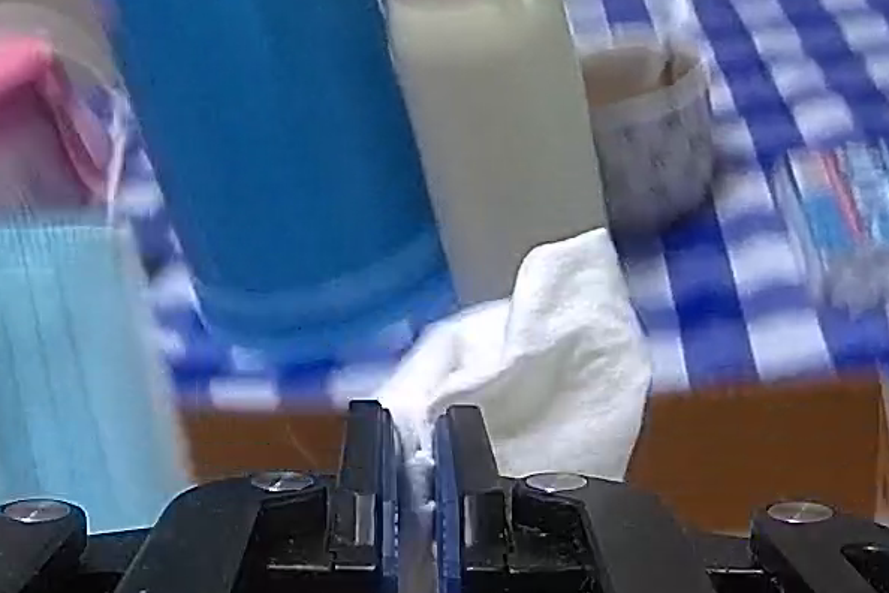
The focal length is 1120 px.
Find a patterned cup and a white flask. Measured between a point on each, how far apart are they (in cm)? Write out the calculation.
Patterned cup: at (650, 96), depth ≈ 47.7 cm
White flask: at (484, 50), depth ≈ 38.9 cm
Difference in the image plane ≈ 7.9 cm
Depth difference = 47.7 − 38.9 = 8.8 cm
Straight-line distance = √(difference in the image plane² + depth difference²) = √(7.9² + 8.8²) = 11.8 cm
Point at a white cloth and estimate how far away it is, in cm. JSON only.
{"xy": [550, 360], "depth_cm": 14.4}
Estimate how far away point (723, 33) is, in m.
0.658
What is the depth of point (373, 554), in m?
0.093
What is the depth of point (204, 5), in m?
0.413
